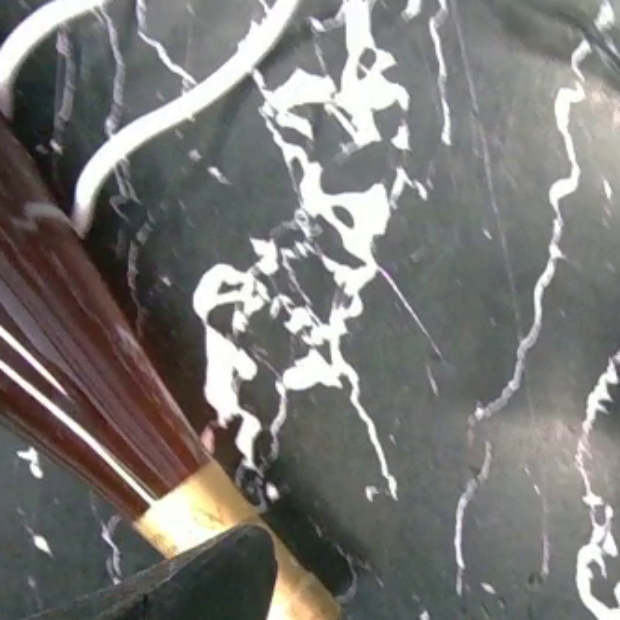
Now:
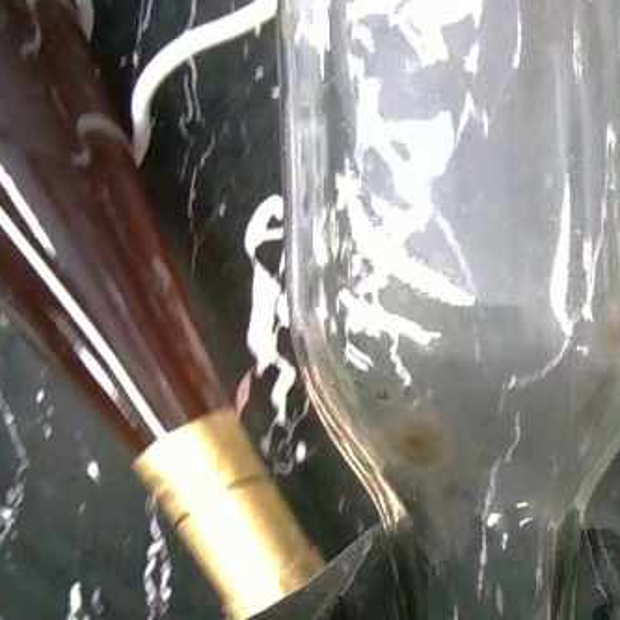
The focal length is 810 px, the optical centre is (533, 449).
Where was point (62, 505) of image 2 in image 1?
[5, 584]
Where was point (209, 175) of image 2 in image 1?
[149, 250]
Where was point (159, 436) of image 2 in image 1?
[158, 497]
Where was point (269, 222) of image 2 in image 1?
[219, 287]
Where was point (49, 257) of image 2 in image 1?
[28, 346]
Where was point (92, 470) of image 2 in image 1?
[39, 543]
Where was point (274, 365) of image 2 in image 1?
[237, 415]
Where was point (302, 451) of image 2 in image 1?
[273, 491]
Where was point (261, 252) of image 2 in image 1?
[213, 315]
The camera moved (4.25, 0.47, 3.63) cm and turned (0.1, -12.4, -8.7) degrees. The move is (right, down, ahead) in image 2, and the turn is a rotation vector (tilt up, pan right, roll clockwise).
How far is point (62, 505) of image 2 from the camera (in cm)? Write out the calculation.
In image 1: (5, 584)
Lens distortion: too large to triangulate
Depth by eye ~ 30.4 cm
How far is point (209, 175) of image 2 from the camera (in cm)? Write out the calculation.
In image 1: (149, 250)
Lens distortion: small
With the camera's turn undone = (149, 250) rotated by (-0.1, 12.4, 8.7) degrees = (377, 226)
Shift in x = 377 - 209 = 168 px
Pixels from centre = 377 - 533 = -156 px
Depth = (focal length * move right - pixels from centre * move ahead) / shift = (810 * 4.25 - (-156) * 3.63) / 168 = (3442.5 - (-566.28)) / 168 = 4008.78 / 168 = 23.9 cm
